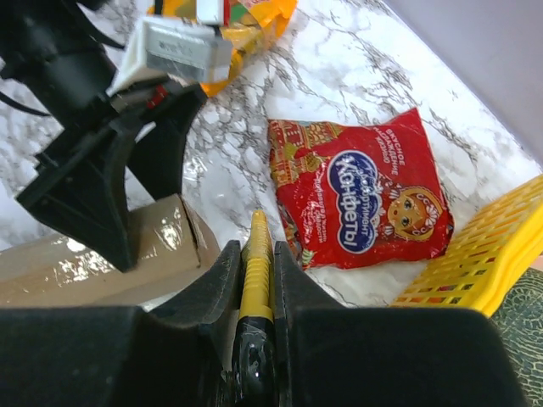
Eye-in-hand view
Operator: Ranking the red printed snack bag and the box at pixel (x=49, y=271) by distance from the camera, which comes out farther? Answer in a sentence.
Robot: Between the box at pixel (x=49, y=271) and the red printed snack bag, the one that lies farther from the camera is the red printed snack bag.
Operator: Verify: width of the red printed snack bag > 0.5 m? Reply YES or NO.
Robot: NO
